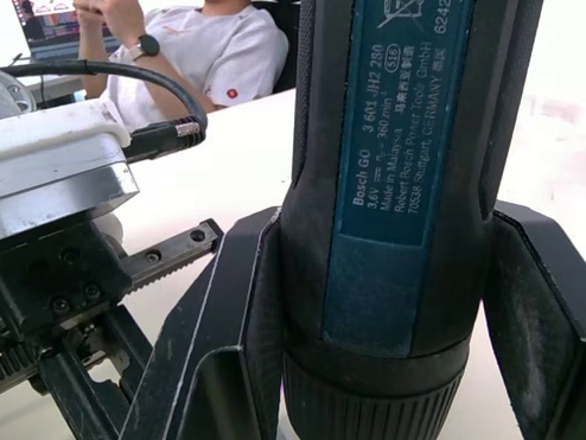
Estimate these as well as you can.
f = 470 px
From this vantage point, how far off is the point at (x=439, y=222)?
I'd estimate 69 mm.
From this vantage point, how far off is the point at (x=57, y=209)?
I'd estimate 121 mm.
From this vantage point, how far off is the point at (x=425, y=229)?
I'd estimate 69 mm.
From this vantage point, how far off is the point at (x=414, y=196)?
I'd estimate 68 mm.
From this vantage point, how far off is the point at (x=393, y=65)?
I'd estimate 62 mm.
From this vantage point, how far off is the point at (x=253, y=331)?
I'd estimate 64 mm.
